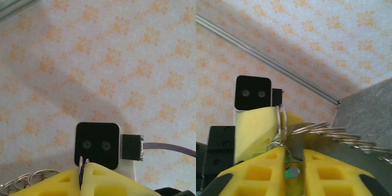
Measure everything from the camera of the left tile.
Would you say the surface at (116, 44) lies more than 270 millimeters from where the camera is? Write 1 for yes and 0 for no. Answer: 1
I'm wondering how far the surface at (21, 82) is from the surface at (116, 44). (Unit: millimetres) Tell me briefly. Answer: approx 301 millimeters
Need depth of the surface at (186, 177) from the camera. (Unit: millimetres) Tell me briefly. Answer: 625 millimeters.
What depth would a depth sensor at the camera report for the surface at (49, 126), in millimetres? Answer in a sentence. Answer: The camera is 608 millimeters from the surface at (49, 126).
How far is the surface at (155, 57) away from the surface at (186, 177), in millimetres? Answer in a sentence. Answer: The distance is about 358 millimeters.
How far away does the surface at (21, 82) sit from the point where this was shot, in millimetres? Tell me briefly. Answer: Estimated at 601 millimeters.
